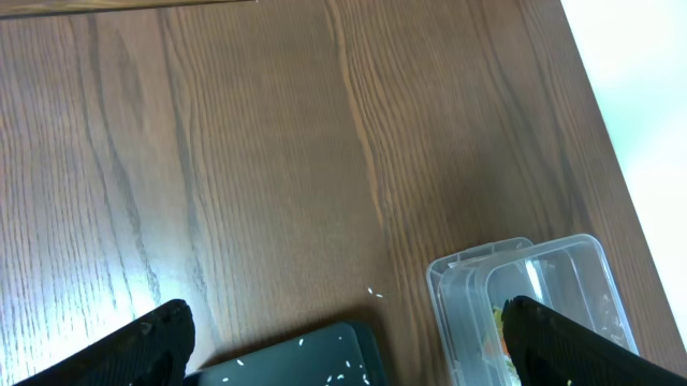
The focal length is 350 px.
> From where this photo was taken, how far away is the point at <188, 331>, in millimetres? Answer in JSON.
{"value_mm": 94}
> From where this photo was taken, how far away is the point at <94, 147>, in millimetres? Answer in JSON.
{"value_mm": 350}
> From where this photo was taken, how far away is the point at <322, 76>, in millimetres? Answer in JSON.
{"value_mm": 412}
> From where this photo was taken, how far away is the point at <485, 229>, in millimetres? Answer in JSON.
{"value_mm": 416}
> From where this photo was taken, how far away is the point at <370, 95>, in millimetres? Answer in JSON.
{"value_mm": 420}
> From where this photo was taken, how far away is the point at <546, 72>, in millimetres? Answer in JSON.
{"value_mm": 478}
